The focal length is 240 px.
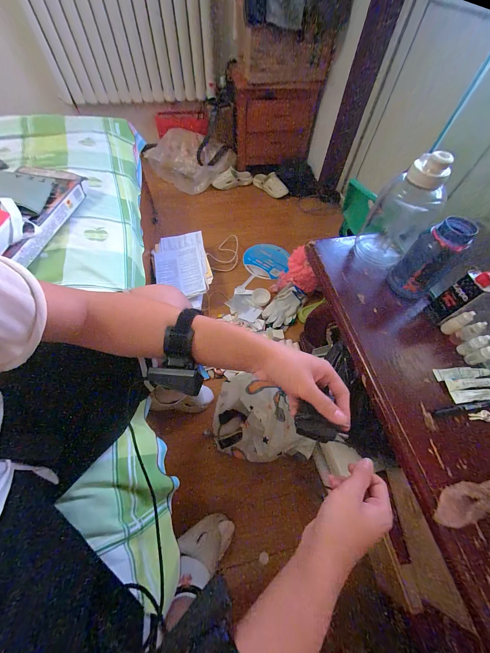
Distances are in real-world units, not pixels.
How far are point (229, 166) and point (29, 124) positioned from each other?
3.331 feet

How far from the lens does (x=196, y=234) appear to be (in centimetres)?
115.1

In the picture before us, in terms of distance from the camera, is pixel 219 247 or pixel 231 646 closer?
pixel 231 646

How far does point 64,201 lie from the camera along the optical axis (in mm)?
705

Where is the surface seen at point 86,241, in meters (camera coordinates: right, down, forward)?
(-0.465, -0.249, 0.693)

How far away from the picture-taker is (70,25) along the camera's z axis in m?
1.078

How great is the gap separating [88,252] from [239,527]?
90.1 cm

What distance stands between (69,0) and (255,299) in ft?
5.014

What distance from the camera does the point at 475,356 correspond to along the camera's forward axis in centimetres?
45.6

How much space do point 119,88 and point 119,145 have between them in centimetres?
66.6

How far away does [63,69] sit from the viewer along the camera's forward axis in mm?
1216

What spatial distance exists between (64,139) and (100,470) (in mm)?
1187

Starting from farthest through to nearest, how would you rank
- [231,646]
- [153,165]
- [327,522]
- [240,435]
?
[153,165] > [240,435] > [327,522] > [231,646]

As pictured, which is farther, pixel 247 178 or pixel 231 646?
pixel 247 178

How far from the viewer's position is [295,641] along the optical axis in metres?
0.205

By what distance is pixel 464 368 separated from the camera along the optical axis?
453 millimetres

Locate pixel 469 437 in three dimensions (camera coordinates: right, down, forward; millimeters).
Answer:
(380, 188, 400)

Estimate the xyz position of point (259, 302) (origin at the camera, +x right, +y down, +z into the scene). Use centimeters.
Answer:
(7.2, -11.2, 113.0)

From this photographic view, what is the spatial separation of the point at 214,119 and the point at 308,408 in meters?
1.755

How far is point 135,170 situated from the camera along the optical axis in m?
0.950

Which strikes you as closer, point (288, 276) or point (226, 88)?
point (288, 276)

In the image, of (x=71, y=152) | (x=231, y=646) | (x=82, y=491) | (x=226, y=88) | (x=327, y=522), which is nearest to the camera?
(x=231, y=646)

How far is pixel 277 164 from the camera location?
1.493m
